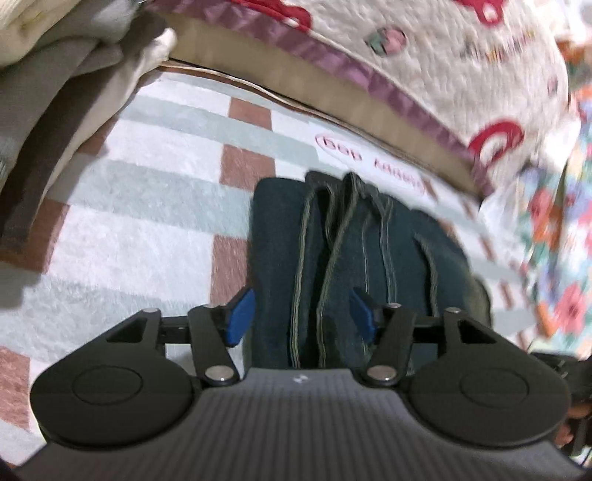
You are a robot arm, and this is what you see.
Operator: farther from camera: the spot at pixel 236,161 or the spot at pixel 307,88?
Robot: The spot at pixel 307,88
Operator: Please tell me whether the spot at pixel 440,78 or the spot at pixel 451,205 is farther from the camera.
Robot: The spot at pixel 451,205
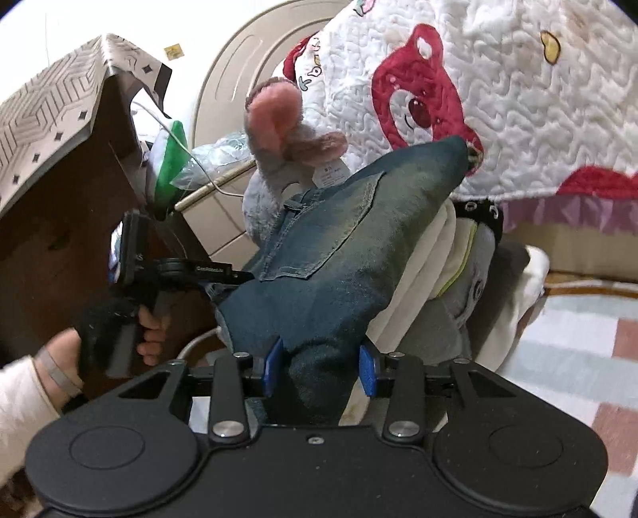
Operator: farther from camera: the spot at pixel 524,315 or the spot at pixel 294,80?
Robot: The spot at pixel 294,80
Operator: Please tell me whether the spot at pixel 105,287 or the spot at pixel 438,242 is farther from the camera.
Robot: The spot at pixel 105,287
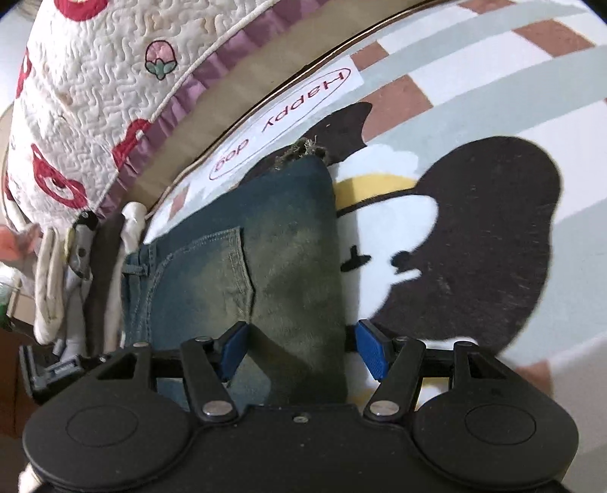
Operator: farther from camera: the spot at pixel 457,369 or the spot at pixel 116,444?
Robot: The spot at pixel 457,369
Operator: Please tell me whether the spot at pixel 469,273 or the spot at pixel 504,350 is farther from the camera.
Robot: The spot at pixel 469,273
